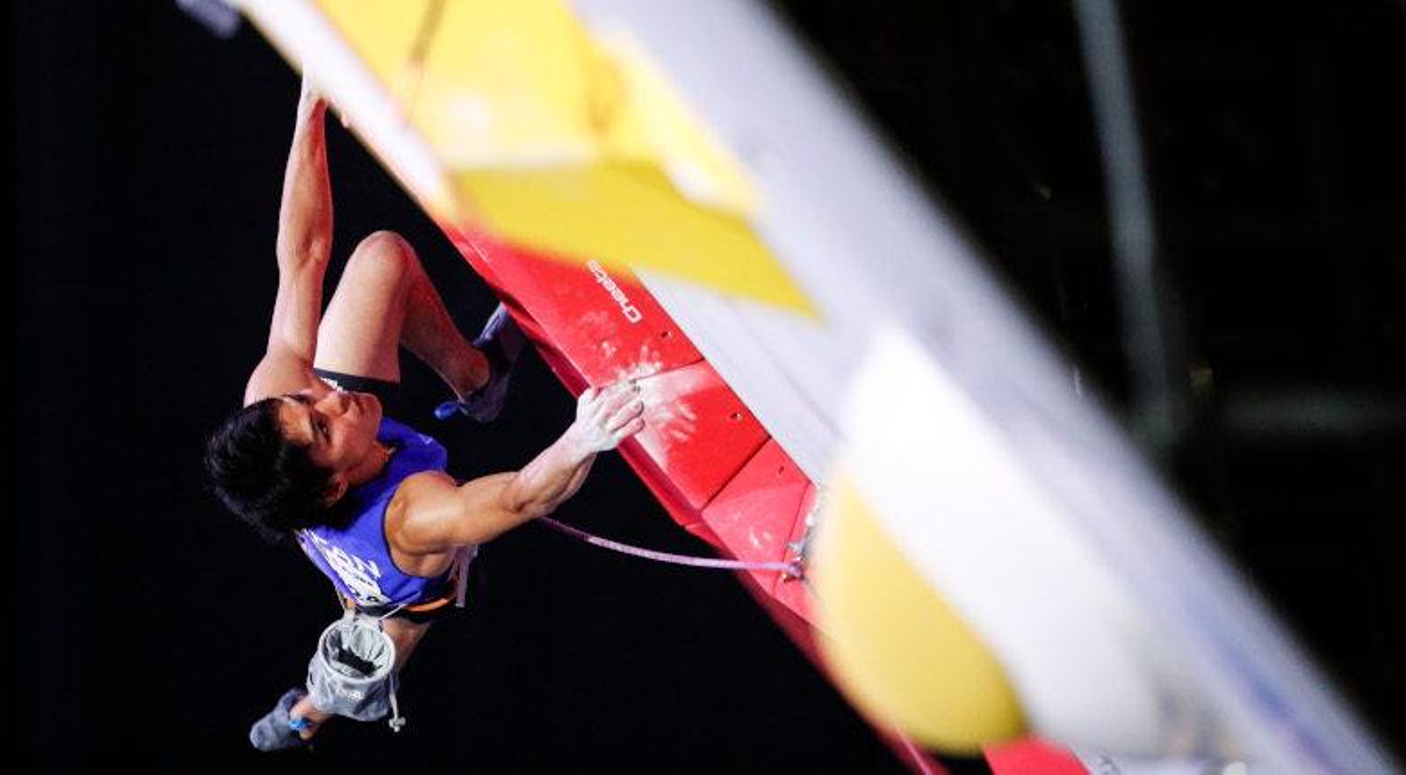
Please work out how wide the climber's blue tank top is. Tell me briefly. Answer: I'd estimate 1.2ft.
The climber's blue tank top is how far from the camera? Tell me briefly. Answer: Depth: 9.8ft.
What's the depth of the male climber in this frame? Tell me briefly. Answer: Depth: 9.8ft.
